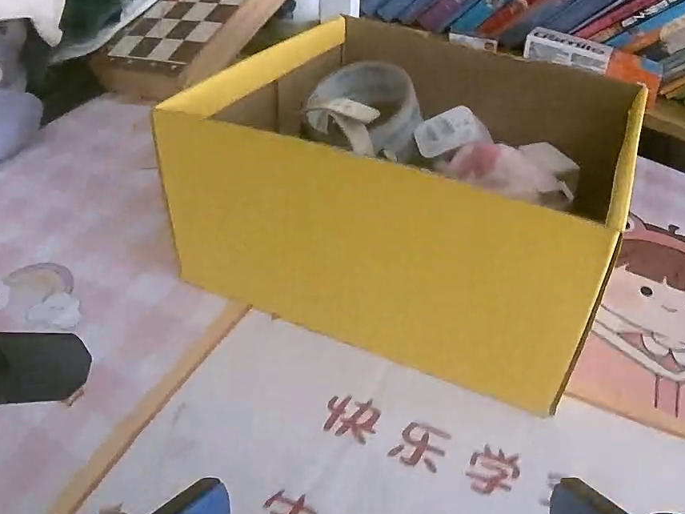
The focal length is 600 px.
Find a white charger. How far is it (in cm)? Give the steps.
Position in the image: (447, 129)
Opposite edges: (416, 146), (480, 121)
Span in pixels = sqrt((480 - 416)^2 + (146 - 121)^2) = 69 px
Physical span: about 4.7 cm
Distance from the camera = focal length * physical span / span in pixels = 600 * 4.7 / 69 = 40.9 cm
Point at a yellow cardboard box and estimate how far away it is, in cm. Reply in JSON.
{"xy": [374, 244], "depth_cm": 27.6}
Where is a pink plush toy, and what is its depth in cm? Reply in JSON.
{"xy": [494, 164], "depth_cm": 33.2}
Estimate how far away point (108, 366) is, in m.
0.310
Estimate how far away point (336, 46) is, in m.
0.420
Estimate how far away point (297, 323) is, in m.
0.339
